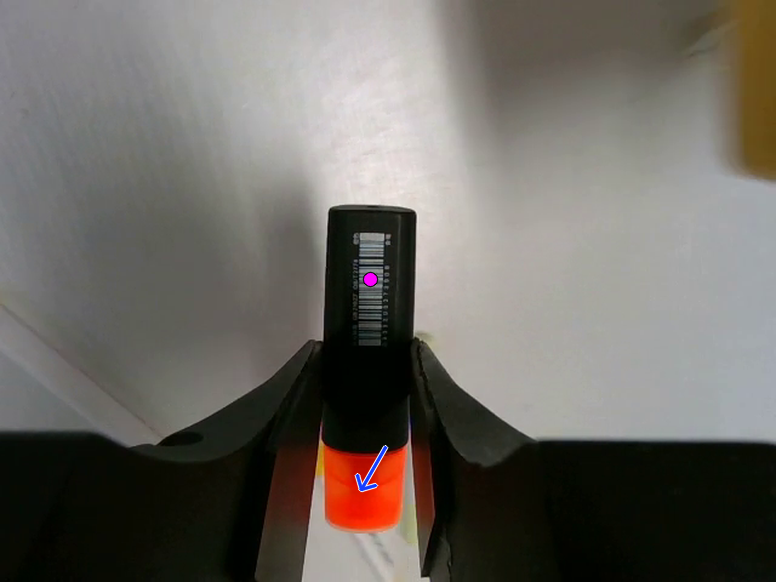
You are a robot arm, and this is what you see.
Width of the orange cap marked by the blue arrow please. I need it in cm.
2.4
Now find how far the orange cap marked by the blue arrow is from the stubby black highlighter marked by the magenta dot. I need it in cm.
6.1
